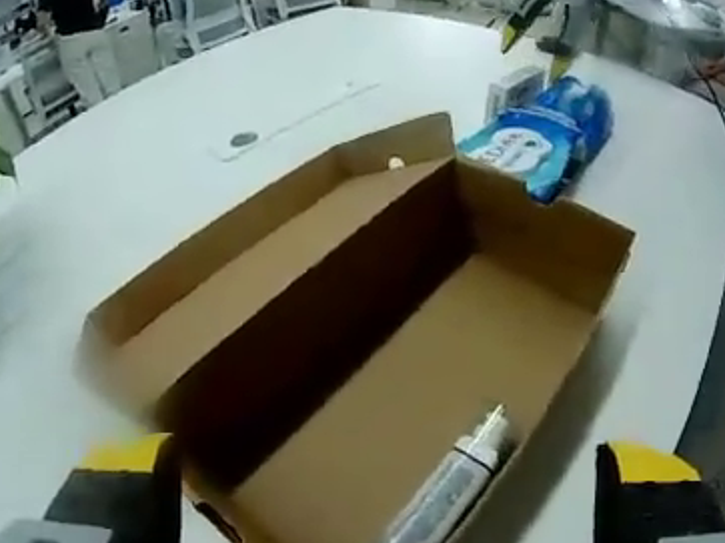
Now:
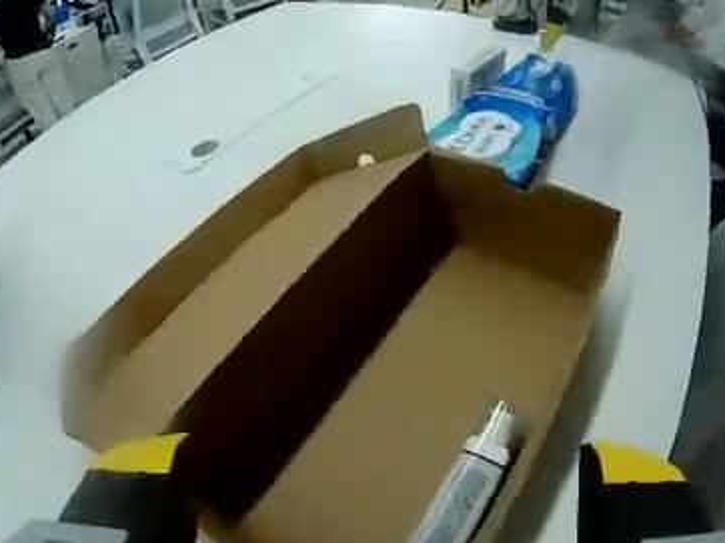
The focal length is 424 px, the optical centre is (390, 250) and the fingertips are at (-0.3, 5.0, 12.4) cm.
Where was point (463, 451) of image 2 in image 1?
[454, 449]
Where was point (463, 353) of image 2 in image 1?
[468, 358]
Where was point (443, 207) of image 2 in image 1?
[465, 217]
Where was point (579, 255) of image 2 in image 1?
[590, 273]
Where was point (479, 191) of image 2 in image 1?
[502, 204]
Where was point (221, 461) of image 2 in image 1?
[218, 434]
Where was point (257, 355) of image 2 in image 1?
[258, 341]
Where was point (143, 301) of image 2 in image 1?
[158, 283]
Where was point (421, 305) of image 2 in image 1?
[432, 309]
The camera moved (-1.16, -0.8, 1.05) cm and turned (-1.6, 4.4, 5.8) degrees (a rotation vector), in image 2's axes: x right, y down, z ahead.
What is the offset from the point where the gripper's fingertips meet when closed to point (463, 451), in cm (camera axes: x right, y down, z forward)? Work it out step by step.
In image 1: (454, 449)
Lens distortion: large, but it mostly cancels out here
Corrected for the turn = (454, 449) rotated by (1.6, -4.4, -5.8) degrees = (439, 427)
Parallax in x = 439 - 463 = -24 px
Pixels from centre = 439 - 390 = 49 px
Depth = (focal length × move right - pixels from centre × move ahead) / parallax = (424 × (-1.16) - 49 × 1.05) / (-24) = (-491.84 - 51.45) / (-24) = -543.29 / (-24) = 22.6 cm
Right of the camera ≈ 4.3 cm
Down from the camera ≈ 11.7 cm
From the fingertips = (right, down, depth) - fingertips = (4.3, 11.7, 22.6) - (-0.3, 5.0, 12.4) = (4.6, 6.7, 10.2) cm
Between the fingers? no
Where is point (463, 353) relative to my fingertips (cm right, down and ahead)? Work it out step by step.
In image 1: (468, 358)
Lens distortion: small
Corrected for the turn = (468, 358) rotated by (1.6, -4.4, -5.8) degrees = (444, 338)
Parallax in x = 444 - 463 = -19 px
Pixels from centre = 444 - 390 = 54 px
Depth = (focal length × move right - pixels from centre × move ahead) / parallax = (424 × (-1.16) - 54 × 1.05) / (-19) = (-491.84 - 56.7) / (-19) = -548.54 / (-19) = 28.9 cm
Right of the camera ≈ 5.1 cm
Down from the camera ≈ 7.2 cm
From the fingertips = (right, down, depth) - fingertips = (5.1, 7.2, 28.9) - (-0.3, 5.0, 12.4) = (5.4, 2.2, 16.5) cm
Between the fingers? no
